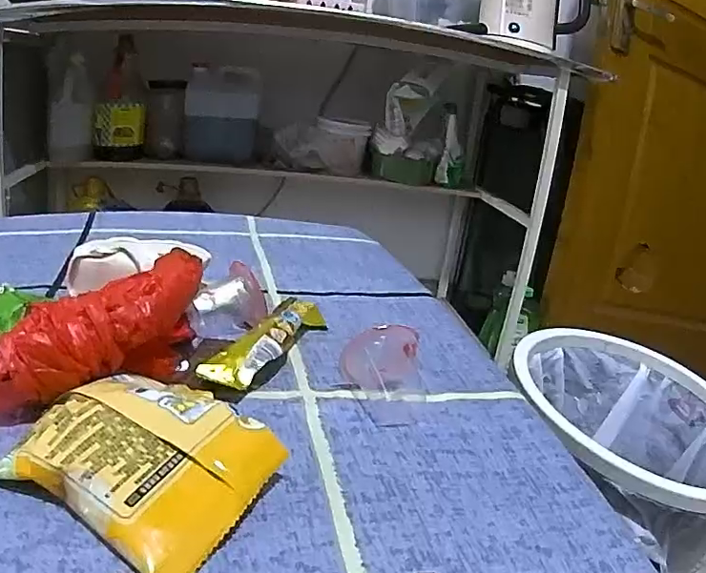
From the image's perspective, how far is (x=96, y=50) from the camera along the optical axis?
111.6cm

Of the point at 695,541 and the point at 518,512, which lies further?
the point at 695,541

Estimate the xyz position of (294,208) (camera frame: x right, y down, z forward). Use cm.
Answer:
(-14.3, -20.0, 147.4)

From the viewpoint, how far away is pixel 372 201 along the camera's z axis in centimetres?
150.8

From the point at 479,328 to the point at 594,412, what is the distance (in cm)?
87.7

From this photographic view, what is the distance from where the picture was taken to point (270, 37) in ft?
4.28

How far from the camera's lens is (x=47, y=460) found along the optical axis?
0.19 m

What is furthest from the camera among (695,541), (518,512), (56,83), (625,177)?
(625,177)

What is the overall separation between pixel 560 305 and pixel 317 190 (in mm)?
644

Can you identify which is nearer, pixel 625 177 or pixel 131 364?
pixel 131 364

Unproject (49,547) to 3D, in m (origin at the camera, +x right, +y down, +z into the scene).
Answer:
(-0.109, 0.090, 0.175)

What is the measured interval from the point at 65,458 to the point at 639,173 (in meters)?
1.31

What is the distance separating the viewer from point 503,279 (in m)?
1.32

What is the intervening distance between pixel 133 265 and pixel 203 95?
3.245 feet

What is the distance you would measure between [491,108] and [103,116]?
35.51 inches

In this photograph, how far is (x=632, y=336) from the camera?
4.448ft

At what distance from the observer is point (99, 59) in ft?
3.68

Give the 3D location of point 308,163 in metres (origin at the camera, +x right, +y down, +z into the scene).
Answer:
(-0.090, -0.273, 1.272)

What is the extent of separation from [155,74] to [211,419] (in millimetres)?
1187

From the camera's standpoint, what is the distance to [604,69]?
3.631 ft

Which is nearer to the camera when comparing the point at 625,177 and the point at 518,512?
the point at 518,512

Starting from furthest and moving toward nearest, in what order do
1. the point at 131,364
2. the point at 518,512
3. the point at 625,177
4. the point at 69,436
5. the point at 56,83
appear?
the point at 625,177 → the point at 56,83 → the point at 131,364 → the point at 518,512 → the point at 69,436

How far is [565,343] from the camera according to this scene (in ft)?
1.74
